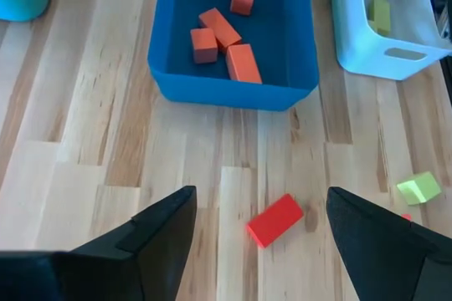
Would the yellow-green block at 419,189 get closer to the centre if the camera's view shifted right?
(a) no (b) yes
(b)
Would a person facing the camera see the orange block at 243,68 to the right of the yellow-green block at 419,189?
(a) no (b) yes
(b)
